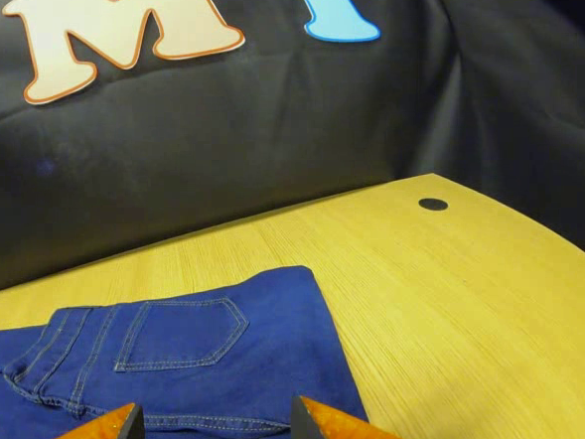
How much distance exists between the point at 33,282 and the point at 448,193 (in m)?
0.868

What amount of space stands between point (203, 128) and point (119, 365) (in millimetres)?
415

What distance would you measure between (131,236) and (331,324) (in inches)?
15.81

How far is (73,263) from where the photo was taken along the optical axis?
0.482 m

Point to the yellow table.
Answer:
(500,323)

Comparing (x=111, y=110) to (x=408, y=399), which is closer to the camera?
(x=408, y=399)

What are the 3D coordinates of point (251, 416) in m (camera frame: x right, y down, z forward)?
(-0.022, 0.166, 0.194)

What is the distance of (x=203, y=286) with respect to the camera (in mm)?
401

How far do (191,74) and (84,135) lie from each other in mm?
203

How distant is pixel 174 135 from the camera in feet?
1.556

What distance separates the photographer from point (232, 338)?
11.46 inches

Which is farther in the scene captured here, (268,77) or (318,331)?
(268,77)

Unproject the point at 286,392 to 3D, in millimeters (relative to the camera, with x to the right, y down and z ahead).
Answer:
(3, 152, 214)

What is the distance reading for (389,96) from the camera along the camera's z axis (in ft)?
1.976

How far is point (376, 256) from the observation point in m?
0.428

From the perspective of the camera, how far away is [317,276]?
40.0 cm

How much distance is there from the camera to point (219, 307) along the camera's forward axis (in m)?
0.347

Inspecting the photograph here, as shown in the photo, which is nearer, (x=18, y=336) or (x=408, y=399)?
(x=408, y=399)
